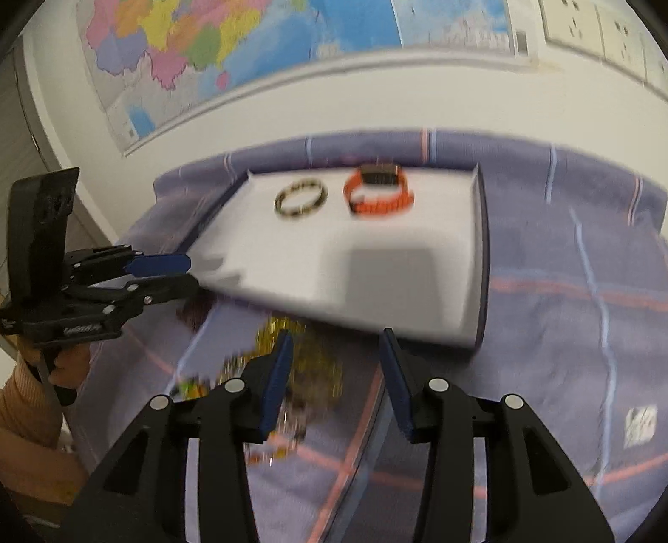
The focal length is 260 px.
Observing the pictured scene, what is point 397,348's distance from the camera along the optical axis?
0.099 meters

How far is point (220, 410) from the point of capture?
0.205ft

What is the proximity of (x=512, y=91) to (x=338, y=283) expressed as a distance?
11.94 inches

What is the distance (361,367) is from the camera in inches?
6.40

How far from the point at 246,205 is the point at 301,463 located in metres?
0.305

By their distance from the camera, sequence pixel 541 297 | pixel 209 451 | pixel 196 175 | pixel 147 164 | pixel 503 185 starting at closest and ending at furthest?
pixel 209 451 → pixel 541 297 → pixel 503 185 → pixel 196 175 → pixel 147 164

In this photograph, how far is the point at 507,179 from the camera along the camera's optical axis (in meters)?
0.257

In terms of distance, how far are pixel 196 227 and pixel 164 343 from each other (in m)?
0.142

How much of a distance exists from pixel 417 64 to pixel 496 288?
265mm

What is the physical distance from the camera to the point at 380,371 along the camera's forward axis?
157mm

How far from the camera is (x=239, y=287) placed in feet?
0.776

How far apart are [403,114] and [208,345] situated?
343 millimetres

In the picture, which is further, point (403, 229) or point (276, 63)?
point (276, 63)

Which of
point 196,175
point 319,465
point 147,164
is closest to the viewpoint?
point 319,465

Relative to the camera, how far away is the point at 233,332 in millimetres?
207

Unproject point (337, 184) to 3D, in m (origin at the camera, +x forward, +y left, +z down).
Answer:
(0.295, -0.004, -0.102)

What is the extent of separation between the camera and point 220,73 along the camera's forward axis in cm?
29.9

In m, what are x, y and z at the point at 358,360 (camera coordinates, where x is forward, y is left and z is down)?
(0.166, -0.017, 0.059)

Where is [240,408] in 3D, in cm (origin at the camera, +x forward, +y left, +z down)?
(6.9, 2.9, 4.2)

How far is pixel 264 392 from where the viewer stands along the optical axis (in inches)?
3.04

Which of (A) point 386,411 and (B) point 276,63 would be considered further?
(B) point 276,63

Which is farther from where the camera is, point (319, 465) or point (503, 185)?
point (503, 185)

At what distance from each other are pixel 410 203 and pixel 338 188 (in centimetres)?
9.2
